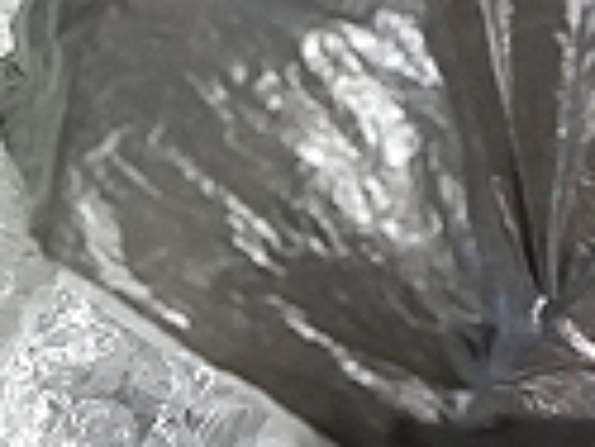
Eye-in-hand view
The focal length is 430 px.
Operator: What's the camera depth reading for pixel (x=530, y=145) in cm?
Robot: From the lens, pixel (x=530, y=145) is about 12.8 centimetres away.
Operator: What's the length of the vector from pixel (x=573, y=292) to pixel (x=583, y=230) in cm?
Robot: The estimated distance from pixel (x=583, y=230) to pixel (x=573, y=292) is 1.9 centimetres.
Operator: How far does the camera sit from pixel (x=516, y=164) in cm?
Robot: Along the camera's viewing axis, pixel (x=516, y=164) is 12.8 centimetres out.
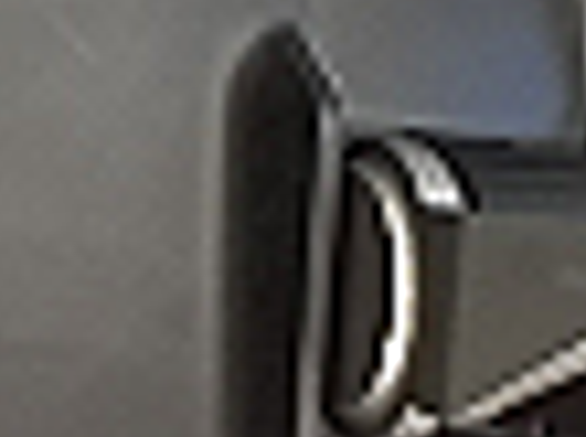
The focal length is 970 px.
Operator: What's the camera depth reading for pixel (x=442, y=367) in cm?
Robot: From the lens, pixel (x=442, y=367) is about 34.8 centimetres away.
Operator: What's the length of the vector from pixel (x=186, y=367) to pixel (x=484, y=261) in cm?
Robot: The estimated distance from pixel (x=484, y=261) to pixel (x=186, y=367) is 13.6 centimetres.
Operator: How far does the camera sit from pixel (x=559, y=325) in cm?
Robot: Along the camera's viewing axis, pixel (x=559, y=325) is 31.3 centimetres out.
